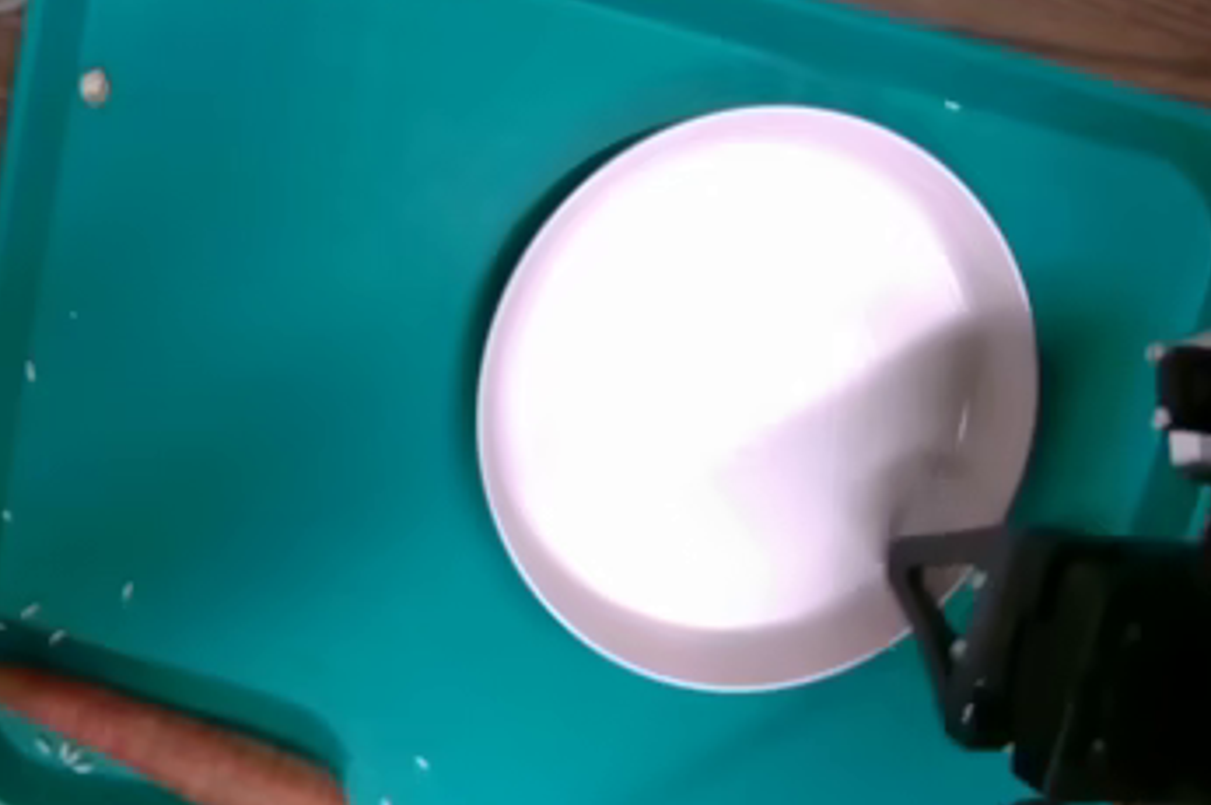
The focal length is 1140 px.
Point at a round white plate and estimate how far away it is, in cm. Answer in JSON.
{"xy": [764, 369], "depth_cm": 37.3}
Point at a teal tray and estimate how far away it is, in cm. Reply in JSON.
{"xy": [383, 50], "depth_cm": 34.2}
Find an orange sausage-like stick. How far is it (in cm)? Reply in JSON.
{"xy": [274, 792], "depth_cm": 35.4}
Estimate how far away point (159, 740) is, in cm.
35.0
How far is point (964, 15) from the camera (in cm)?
36.7
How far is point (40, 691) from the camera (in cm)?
34.8
